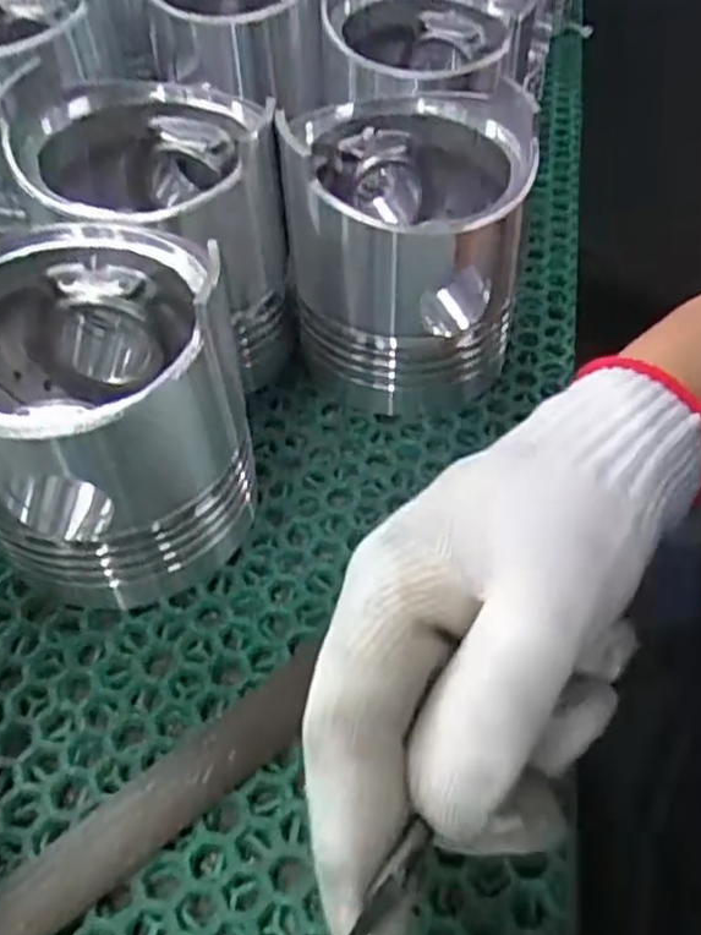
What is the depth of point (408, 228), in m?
0.26
